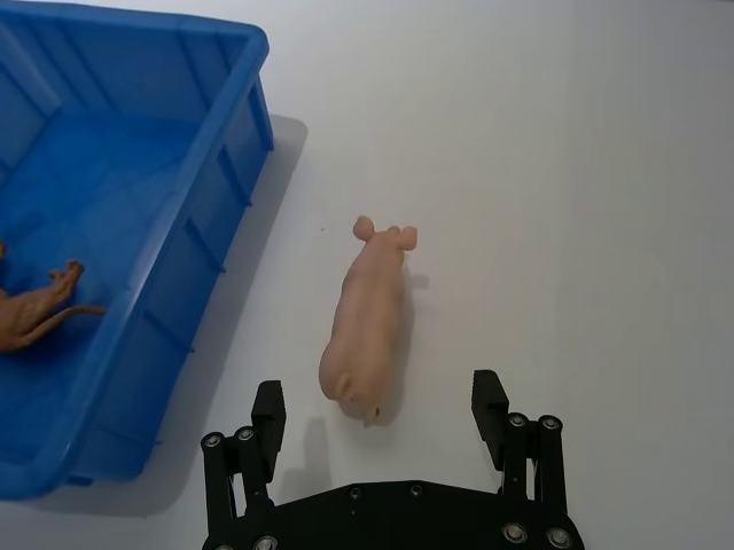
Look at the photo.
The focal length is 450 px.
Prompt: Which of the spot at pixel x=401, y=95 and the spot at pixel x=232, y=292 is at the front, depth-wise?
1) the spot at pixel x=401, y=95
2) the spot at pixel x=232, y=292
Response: 2

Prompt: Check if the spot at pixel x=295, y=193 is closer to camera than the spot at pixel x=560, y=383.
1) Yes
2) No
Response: 2

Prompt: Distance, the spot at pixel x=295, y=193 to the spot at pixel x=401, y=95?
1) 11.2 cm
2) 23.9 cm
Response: 1

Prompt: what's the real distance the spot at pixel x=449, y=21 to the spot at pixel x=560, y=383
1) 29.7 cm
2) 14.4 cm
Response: 1

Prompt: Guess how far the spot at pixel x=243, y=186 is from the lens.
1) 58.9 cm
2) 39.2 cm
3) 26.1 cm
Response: 3

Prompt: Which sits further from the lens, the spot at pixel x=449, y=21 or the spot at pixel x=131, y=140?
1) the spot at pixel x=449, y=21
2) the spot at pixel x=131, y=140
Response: 1

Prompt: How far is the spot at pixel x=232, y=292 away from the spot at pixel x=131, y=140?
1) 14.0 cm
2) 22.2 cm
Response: 1

